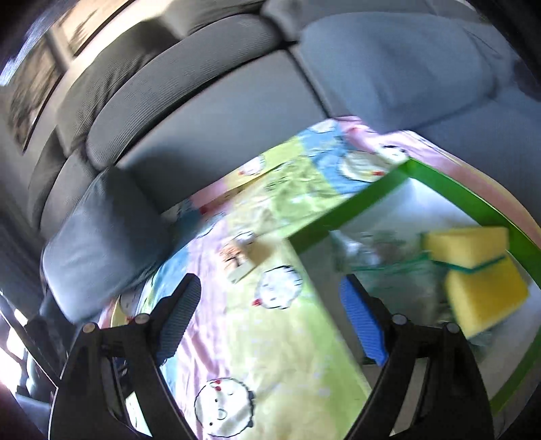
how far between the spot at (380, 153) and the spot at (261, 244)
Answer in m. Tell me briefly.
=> approx 0.341 m
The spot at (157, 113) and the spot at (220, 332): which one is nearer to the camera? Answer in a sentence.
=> The spot at (220, 332) is nearer.
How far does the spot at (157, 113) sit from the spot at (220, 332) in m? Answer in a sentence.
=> They're about 0.610 m apart.
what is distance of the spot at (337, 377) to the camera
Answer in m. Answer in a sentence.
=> It's about 0.166 m away.
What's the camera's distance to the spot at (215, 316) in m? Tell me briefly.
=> Roughly 0.313 m.
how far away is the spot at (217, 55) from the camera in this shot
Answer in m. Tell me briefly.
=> 0.434 m or so.
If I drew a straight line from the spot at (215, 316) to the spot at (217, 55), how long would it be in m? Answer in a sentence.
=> They're about 0.646 m apart.
